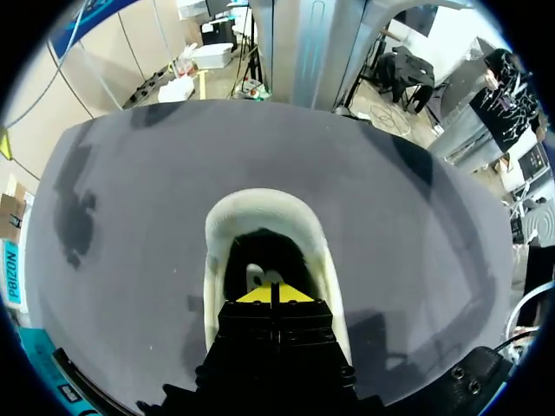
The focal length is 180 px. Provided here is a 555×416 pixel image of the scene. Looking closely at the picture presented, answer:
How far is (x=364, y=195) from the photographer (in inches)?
7.75

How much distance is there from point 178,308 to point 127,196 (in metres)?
0.16

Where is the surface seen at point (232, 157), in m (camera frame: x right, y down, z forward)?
(-0.051, -0.066, 0.207)

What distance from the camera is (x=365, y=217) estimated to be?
188 millimetres

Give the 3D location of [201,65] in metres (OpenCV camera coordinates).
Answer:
(-0.848, -1.677, 1.456)

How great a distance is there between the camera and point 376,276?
0.550 ft

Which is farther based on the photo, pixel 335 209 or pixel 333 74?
pixel 333 74

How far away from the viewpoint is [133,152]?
211mm

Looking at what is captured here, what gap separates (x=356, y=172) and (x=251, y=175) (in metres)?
0.13

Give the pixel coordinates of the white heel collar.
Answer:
(261, 207)

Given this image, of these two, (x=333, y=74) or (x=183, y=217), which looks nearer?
(x=183, y=217)

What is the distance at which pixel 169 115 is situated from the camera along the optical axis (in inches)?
9.22

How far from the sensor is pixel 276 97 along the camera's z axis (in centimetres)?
57.1

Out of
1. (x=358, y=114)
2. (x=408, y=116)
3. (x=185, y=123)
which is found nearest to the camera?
(x=185, y=123)

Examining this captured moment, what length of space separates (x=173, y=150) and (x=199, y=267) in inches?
6.22

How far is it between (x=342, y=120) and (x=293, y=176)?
5.12 inches

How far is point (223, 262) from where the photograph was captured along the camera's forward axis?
10.9 centimetres

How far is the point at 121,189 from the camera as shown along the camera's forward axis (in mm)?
191
